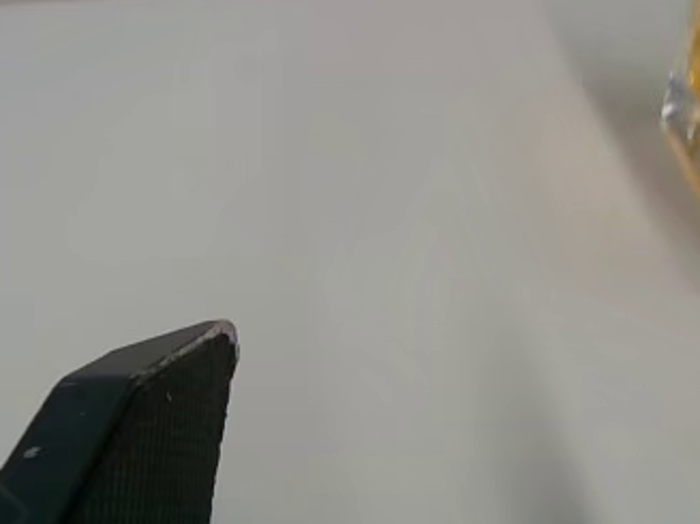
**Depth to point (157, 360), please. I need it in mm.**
Close to 84 millimeters.

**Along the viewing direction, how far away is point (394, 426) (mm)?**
Maybe 176 millimeters.

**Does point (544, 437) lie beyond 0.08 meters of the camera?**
yes

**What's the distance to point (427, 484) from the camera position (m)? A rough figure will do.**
Point (427, 484) sits about 0.17 meters away.

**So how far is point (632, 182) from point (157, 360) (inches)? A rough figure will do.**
I get 7 inches.

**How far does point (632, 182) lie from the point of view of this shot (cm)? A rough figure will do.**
Roughly 24 centimeters from the viewpoint.

